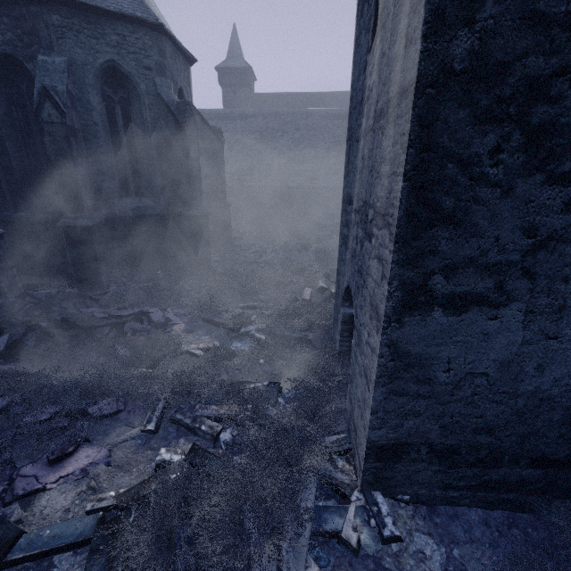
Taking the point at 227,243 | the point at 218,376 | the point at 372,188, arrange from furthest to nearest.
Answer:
the point at 227,243
the point at 218,376
the point at 372,188

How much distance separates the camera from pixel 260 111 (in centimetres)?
2530

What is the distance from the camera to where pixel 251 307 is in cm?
802

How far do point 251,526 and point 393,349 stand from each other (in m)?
2.30

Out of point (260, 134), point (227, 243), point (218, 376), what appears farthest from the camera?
point (260, 134)

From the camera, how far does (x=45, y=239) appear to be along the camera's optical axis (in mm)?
8359

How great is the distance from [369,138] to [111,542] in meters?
4.96

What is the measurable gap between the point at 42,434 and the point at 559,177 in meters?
6.51

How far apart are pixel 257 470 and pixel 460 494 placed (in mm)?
2291

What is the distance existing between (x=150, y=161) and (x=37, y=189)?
343 cm

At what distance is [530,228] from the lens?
221cm

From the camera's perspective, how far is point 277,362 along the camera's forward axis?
556 centimetres

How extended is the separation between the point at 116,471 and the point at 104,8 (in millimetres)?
10484

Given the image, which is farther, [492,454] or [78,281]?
[78,281]

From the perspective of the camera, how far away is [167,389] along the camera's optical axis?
4602 mm

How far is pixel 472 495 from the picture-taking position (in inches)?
125

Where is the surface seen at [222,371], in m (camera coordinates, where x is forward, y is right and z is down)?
(5.17, -1.14, 1.56)

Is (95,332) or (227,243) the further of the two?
(227,243)

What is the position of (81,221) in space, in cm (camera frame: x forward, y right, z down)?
(735, -525, -164)

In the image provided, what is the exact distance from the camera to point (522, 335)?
2.51 metres

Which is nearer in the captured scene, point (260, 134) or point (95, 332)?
point (95, 332)

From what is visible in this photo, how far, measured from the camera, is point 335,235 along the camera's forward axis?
15281 millimetres

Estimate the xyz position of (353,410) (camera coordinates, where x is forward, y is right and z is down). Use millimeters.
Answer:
(3738, 894, 1641)
